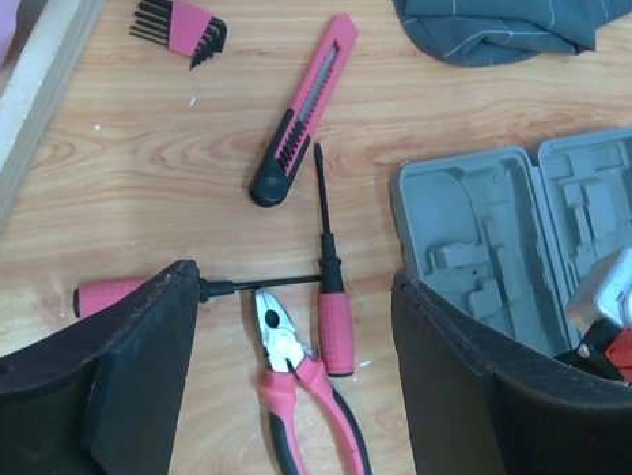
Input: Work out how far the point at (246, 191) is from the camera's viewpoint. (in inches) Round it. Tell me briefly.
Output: The range from the camera to the point at (246, 191) is 14 in.
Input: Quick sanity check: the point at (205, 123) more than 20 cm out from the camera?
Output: Yes.
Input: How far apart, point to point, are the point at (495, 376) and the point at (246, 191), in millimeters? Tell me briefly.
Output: A string stretched from the point at (495, 376) to the point at (246, 191) would measure 300 mm.
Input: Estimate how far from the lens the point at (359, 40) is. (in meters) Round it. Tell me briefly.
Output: The distance between the lens and the point at (359, 40) is 0.41 m.
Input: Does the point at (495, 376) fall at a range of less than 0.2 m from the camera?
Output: Yes.
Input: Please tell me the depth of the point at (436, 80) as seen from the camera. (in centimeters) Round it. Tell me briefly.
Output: The point at (436, 80) sits 43 cm from the camera.
